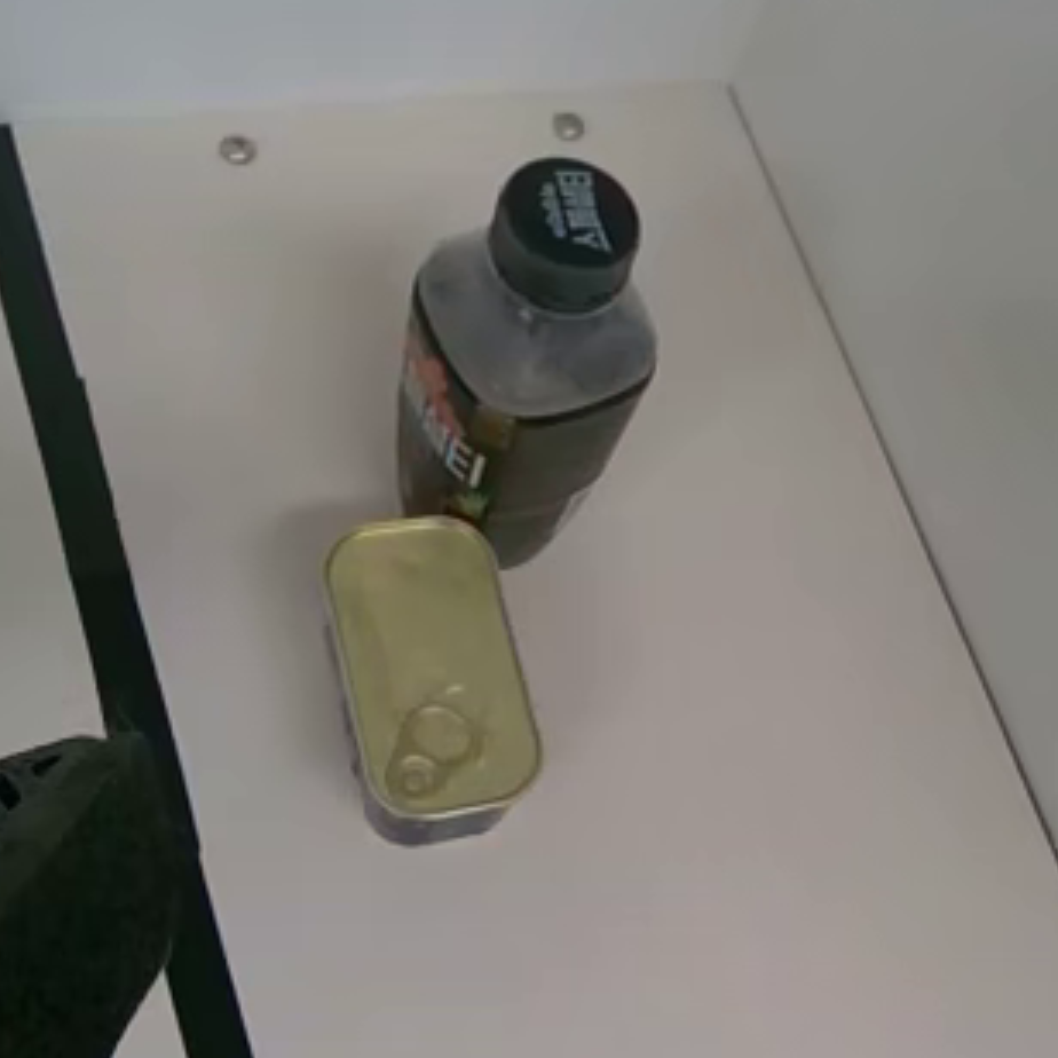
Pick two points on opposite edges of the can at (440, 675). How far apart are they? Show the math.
Real size: about 5.6 cm
Edges: (342, 698), (516, 658)
Apparent size = sqrt((516 - 342)^2 + (698 - 658)^2) = 179 px
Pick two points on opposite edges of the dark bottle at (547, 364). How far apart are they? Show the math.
Real size: about 7.2 cm
Edges: (414, 295), (633, 410)
Apparent size = sqrt((633 - 414)^2 + (410 - 295)^2) = 247 px
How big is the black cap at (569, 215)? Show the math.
Real size: about 4.3 cm
Edges: (543, 308), (585, 162)
Apparent size = sqrt((585 - 543)^2 + (308 - 162)^2) = 152 px
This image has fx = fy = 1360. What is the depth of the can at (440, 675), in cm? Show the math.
Depth = focal length * real size / apparent size = 1360 * 5.6 / 179 = 42.5 cm
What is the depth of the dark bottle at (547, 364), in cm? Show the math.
Depth = focal length * real size / apparent size = 1360 * 7.2 / 247 = 39.6 cm
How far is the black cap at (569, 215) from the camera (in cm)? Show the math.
Depth = focal length * real size / apparent size = 1360 * 4.3 / 152 = 38.5 cm
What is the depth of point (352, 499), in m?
0.493
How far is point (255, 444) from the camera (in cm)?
49.0
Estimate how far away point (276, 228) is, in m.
0.525
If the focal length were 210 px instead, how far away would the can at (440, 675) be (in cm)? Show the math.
Depth = focal length * real size / apparent size = 210 * 5.6 / 179 = 6.6 cm
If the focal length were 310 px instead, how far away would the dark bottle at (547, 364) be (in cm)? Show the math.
Depth = focal length * real size / apparent size = 310 * 7.2 / 247 = 9.0 cm
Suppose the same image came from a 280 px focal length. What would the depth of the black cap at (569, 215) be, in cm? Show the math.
Depth = focal length * real size / apparent size = 280 * 4.3 / 152 = 7.9 cm
